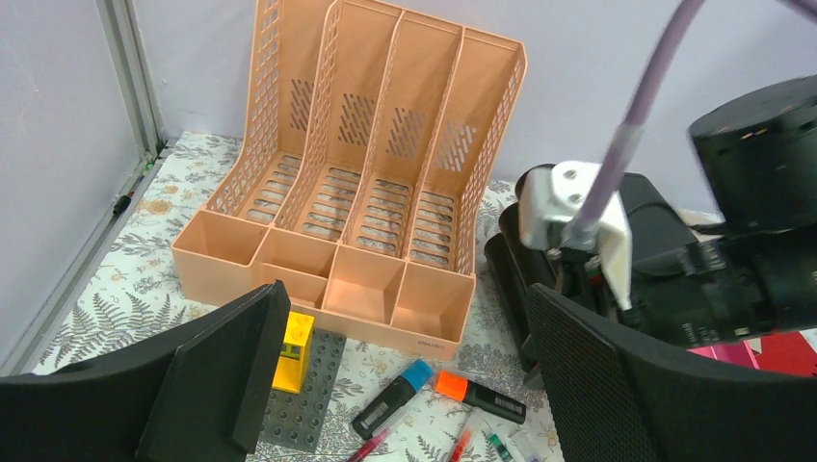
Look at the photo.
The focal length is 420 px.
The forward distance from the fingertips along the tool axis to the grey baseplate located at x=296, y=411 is 0.049m.
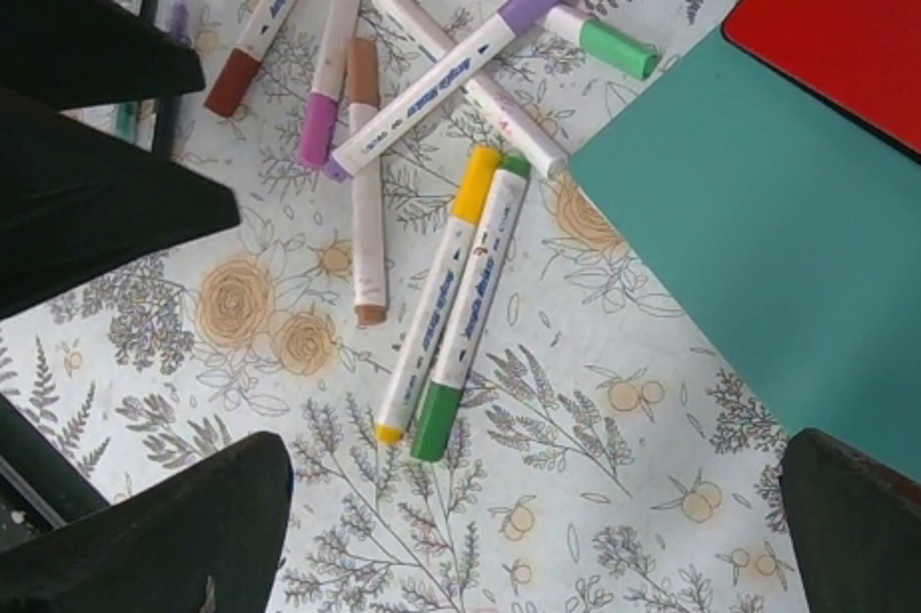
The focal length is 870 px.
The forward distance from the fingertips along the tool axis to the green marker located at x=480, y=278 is 0.151m.
